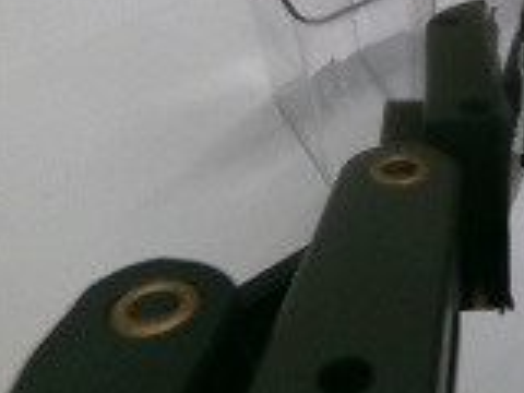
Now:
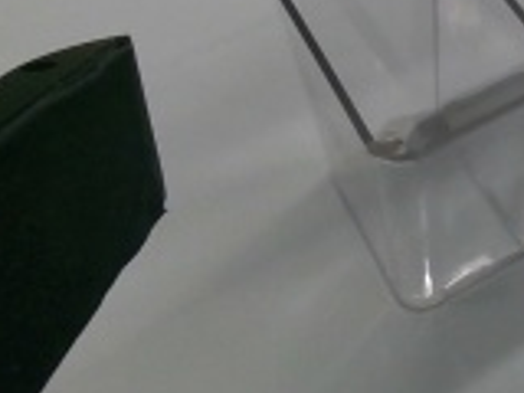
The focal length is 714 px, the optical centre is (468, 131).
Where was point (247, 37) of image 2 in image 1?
out of view
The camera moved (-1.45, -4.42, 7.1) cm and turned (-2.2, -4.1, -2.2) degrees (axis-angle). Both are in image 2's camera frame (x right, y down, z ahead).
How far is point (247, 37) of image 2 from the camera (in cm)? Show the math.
Same point in image 1: out of view, so can't triangulate
Depth by eye ≈ 26.7 cm
